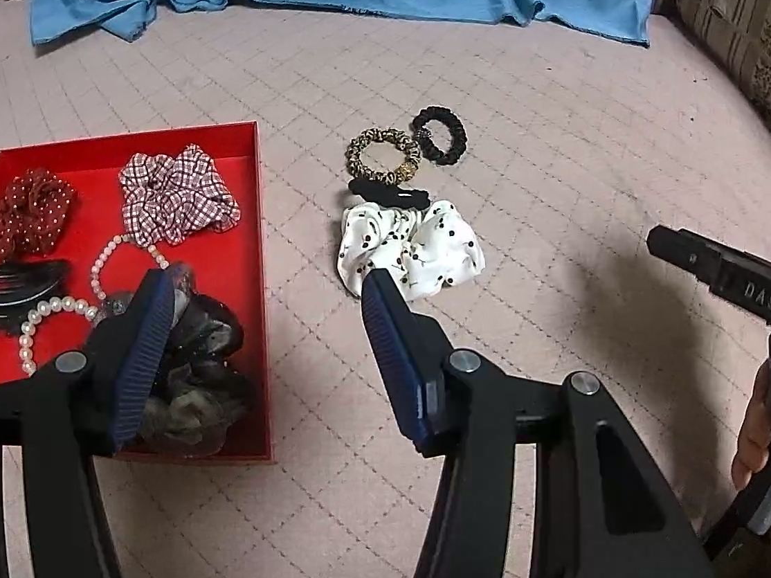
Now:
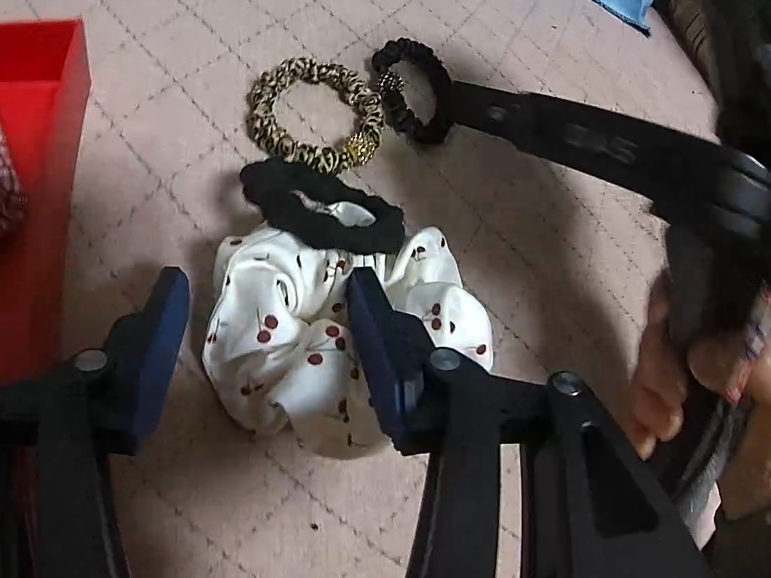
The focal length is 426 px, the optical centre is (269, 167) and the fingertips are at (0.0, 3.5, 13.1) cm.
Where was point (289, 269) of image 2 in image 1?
[375, 217]
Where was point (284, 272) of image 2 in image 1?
[372, 218]
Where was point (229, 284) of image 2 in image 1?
[347, 229]
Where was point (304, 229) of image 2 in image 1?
[381, 200]
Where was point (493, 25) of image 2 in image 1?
[497, 81]
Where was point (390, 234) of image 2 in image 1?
[422, 200]
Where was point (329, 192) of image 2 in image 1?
[393, 190]
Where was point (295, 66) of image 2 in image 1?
[369, 133]
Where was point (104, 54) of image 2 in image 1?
[263, 140]
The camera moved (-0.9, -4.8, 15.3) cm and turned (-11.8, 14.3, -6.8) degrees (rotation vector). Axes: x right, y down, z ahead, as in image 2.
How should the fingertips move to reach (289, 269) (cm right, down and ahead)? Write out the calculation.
Match in image 1: (375, 217)
Lens distortion: small
Corrected for the turn = (375, 217) rotated by (11.8, -14.3, 6.8) degrees = (265, 134)
Disparity in y = 134 - 269 = -135 px
Pixels from centre = 134 - 167 = -33 px
Depth = (focal length × move down - pixels from centre × move ahead) / disparity = (426 × (-4.8) - (-33) × 15.3) / (-135) = (-2044.8 - (-504.9)) / (-135) = -1539.9 / (-135) = 11.4 cm
Right of the camera = (x - centre x) × depth / focal length = (289 - 269) × 11.4 / 426 = 0.5 cm
Down from the camera = (y - centre y) × depth / focal length = (269 - 167) × 11.4 / 426 = 2.7 cm
From the fingertips = (right, down, depth) - fingertips = (0.5, 2.7, 11.4) - (0.0, 3.5, 13.1) = (0.5, -0.8, -1.7) cm
Between the fingers? maybe
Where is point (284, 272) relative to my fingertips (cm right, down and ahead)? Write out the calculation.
Match in image 1: (372, 218)
Lens distortion: small
Corrected for the turn = (372, 218) rotated by (11.8, -14.3, 6.8) degrees = (262, 135)
Disparity in y = 135 - 272 = -137 px
Pixels from centre = 135 - 167 = -32 px
Depth = (focal length × move down - pixels from centre × move ahead) / disparity = (426 × (-4.8) - (-32) × 15.3) / (-137) = (-2044.8 - (-489.6)) / (-137) = -1555.2 / (-137) = 11.4 cm
Right of the camera = (x - centre x) × depth / focal length = (284 - 269) × 11.4 / 426 = 0.4 cm
Down from the camera = (y - centre y) × depth / focal length = (272 - 167) × 11.4 / 426 = 2.8 cm
From the fingertips = (right, down, depth) - fingertips = (0.4, 2.8, 11.4) - (0.0, 3.5, 13.1) = (0.4, -0.7, -1.7) cm
Between the fingers? maybe
